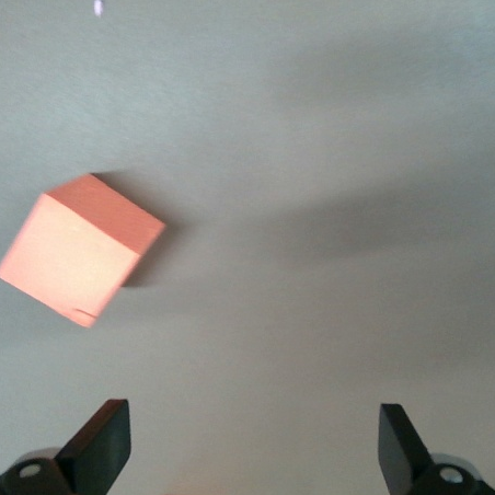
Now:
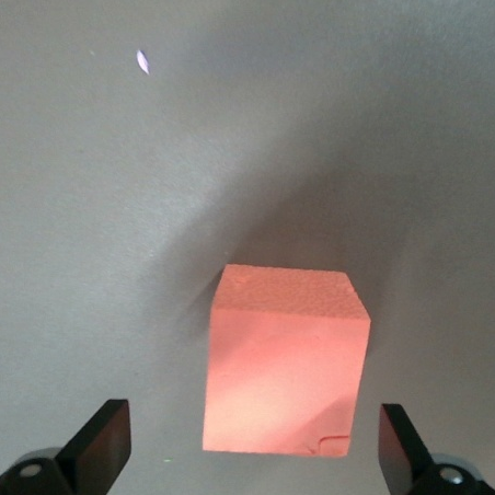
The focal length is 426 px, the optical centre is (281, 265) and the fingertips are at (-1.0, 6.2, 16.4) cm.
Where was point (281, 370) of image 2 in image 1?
[69, 254]
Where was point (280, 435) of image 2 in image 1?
[49, 292]
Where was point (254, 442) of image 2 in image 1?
[31, 288]
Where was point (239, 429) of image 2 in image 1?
[25, 275]
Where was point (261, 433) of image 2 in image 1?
[38, 284]
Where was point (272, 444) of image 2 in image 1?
[41, 294]
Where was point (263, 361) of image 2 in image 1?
[60, 242]
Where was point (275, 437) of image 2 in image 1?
[45, 292]
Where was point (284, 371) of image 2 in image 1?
[70, 255]
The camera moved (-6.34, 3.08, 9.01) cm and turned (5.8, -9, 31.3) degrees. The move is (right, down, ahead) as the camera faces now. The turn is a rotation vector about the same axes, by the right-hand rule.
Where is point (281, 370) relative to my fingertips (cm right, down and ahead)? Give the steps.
In image 1: (69, 254)
Lens distortion: small
Without the rotation = (69, 254) rotated by (-5.8, 9, -31.3) degrees = (176, 384)
Parallax in x = 176 - 281 = -105 px
Pixels from centre = 176 - 281 = -105 px
Depth = (focal length × move right - pixels from centre × move ahead) / parallax = (426 × (-6.34) - (-105) × 9.01) / (-105) = (-2700.84 - (-946.05)) / (-105) = -1754.79 / (-105) = 16.7 cm
Right of the camera = (x - centre x) × depth / focal length = (281 - 281) × 16.7 / 426 = 0.0 cm
Down from the camera = (y - centre y) × depth / focal length = (370 - 265) × 16.7 / 426 = 4.1 cm
From the fingertips = (right, down, depth) - fingertips = (0.0, 4.1, 16.7) - (-1.0, 6.2, 16.4) = (1.0, -2.1, 0.3) cm
Would the fingertips close on that exact spot? no
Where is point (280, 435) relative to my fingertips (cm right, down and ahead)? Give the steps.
In image 1: (49, 292)
Lens distortion: small
Without the rotation = (49, 292) rotated by (-5.8, 9, -31.3) degrees = (178, 426)
Parallax in x = 178 - 280 = -102 px
Pixels from centre = 178 - 281 = -103 px
Depth = (focal length × move right - pixels from centre × move ahead) / parallax = (426 × (-6.34) - (-103) × 9.01) / (-102) = (-2700.84 - (-928.03)) / (-102) = -1772.81 / (-102) = 17.4 cm
Right of the camera = (x - centre x) × depth / focal length = (280 - 281) × 17.4 / 426 = 0.0 cm
Down from the camera = (y - centre y) × depth / focal length = (435 - 265) × 17.4 / 426 = 6.9 cm
From the fingertips = (right, down, depth) - fingertips = (0.0, 6.9, 17.4) - (-1.0, 6.2, 16.4) = (1.0, 0.7, 1.0) cm
Would the fingertips close on that exact spot? maybe
